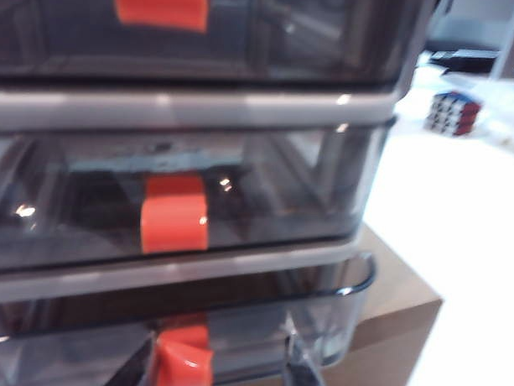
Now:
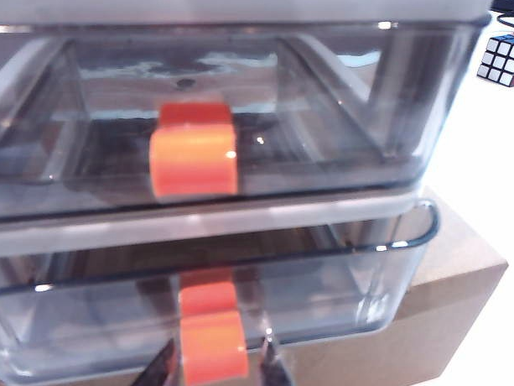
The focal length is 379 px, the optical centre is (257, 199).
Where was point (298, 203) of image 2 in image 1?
[263, 254]
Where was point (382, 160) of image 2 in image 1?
[327, 217]
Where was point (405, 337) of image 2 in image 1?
[360, 368]
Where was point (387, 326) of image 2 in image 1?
[344, 358]
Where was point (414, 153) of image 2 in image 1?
[350, 213]
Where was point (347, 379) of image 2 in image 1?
out of view
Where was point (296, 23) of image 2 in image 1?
[258, 126]
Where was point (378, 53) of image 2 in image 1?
[318, 144]
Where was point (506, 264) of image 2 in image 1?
[440, 300]
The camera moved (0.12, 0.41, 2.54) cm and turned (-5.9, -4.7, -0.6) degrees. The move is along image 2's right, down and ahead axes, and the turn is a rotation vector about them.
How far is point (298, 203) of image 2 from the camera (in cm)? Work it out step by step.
In image 1: (263, 254)
Lens distortion: small
Without the rotation = (263, 254) rotated by (5.9, 4.7, 0.6) degrees = (294, 215)
Parallax in y = 215 - 203 = 12 px
Pixels from centre = 215 - 199 = 16 px
Depth = (focal length * move down - pixels from centre * move ahead) / parallax = (379 * 0.41 - 16 * 2.54) / 12 = (155.39 - 40.64) / 12 = 114.75 / 12 = 9.6 cm
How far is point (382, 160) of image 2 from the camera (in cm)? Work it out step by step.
In image 1: (327, 217)
Lens distortion: small
Without the rotation = (327, 217) rotated by (5.9, 4.7, 0.6) degrees = (360, 179)
Parallax in x = 360 - 382 = -22 px
Pixels from centre = 360 - 257 = 103 px
Depth = (focal length * move right - pixels from centre * move ahead) / parallax = (379 * 0.12 - 103 * 2.54) / (-22) = (45.48 - 261.62) / (-22) = -216.14 / (-22) = 9.8 cm
